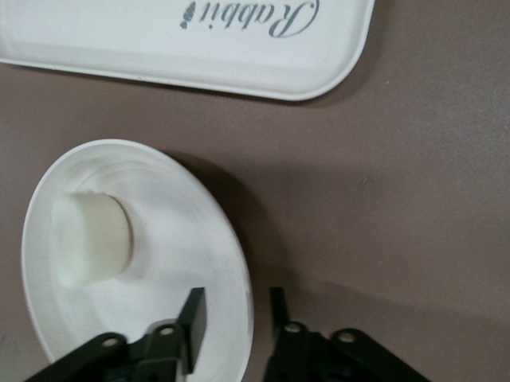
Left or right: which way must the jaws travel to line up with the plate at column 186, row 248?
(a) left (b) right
(a) left
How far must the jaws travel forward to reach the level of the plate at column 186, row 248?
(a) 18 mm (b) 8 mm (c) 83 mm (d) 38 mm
(d) 38 mm
